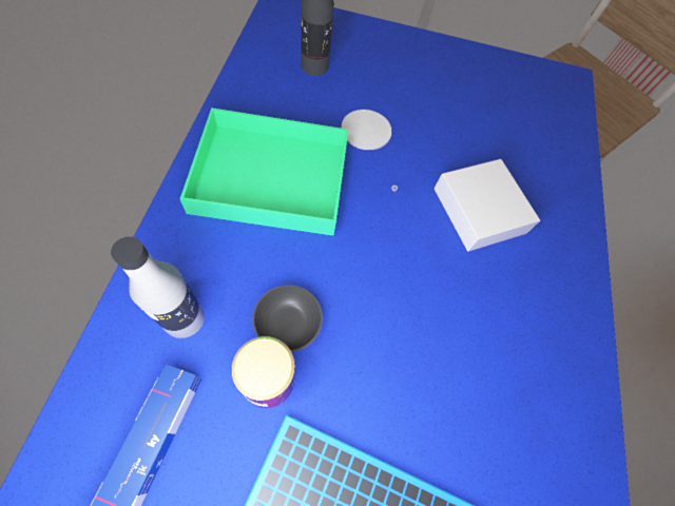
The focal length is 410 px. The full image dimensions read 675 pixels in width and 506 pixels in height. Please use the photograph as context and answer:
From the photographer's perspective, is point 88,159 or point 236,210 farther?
point 88,159

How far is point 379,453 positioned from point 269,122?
57.7cm

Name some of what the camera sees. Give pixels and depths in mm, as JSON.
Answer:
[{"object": "can", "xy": [264, 371], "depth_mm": 480}, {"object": "tray", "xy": [267, 172], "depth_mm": 734}, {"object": "bowl", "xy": [288, 316], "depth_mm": 620}, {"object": "coaster", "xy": [367, 130], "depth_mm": 800}]

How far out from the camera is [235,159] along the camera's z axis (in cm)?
74.0

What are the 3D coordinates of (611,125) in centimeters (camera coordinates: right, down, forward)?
(96.6, -44.8, 143.3)

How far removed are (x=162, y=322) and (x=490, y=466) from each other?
48.3 centimetres

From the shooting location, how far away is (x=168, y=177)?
28.07 inches

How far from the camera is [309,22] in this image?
0.76 m

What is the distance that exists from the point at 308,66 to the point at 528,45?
2038 millimetres

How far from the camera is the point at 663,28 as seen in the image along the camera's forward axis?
1.37 metres

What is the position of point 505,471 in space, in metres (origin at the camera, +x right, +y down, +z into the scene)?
(0.231, 0.301, 0.558)

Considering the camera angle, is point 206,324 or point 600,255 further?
point 600,255

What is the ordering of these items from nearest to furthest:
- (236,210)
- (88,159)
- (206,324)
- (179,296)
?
(179,296) < (206,324) < (236,210) < (88,159)

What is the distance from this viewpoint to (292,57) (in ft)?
2.87

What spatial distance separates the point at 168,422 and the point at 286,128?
0.52m

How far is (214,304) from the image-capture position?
2.040 feet

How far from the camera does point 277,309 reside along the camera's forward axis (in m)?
0.62

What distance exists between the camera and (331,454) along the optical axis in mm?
531
